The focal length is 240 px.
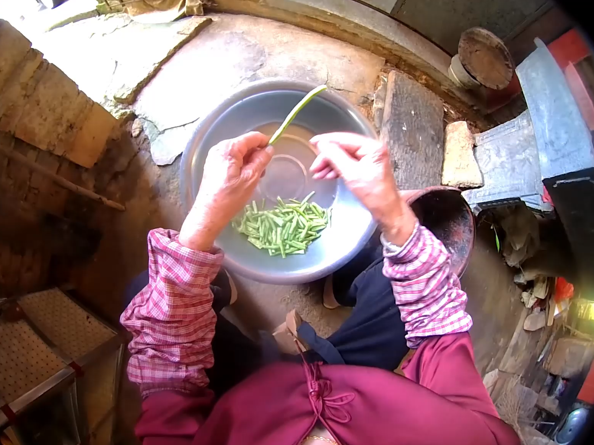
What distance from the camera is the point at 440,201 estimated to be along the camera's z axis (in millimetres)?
625

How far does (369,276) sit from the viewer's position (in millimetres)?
431

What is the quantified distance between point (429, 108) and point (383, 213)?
0.84m

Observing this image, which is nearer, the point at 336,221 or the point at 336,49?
the point at 336,221

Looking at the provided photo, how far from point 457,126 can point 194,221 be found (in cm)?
103.6

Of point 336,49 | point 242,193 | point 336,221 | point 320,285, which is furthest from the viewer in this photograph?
point 336,49

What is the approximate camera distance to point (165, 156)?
0.71m

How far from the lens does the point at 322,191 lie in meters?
0.57

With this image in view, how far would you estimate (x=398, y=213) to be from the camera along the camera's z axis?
260mm

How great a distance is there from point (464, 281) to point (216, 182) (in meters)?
1.10

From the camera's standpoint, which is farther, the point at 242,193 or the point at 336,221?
the point at 336,221

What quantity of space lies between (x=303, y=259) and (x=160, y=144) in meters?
0.66

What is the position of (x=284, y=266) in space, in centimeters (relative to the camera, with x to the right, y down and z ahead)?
(-2.6, 9.3, 49.3)

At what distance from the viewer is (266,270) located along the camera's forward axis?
47.9 cm

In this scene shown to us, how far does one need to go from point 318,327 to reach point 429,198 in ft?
1.86

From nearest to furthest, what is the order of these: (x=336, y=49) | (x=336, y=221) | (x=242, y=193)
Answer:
(x=242, y=193) → (x=336, y=221) → (x=336, y=49)

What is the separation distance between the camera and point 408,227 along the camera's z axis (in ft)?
0.86

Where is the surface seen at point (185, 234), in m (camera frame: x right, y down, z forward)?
(-0.113, 0.012, 0.223)

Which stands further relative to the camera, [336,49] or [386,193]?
[336,49]

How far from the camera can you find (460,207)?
540 mm

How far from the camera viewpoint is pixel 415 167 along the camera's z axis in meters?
0.78

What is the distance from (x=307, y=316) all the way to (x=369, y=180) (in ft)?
2.02

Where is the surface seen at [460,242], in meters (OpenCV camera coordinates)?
(0.502, 0.053, 0.595)
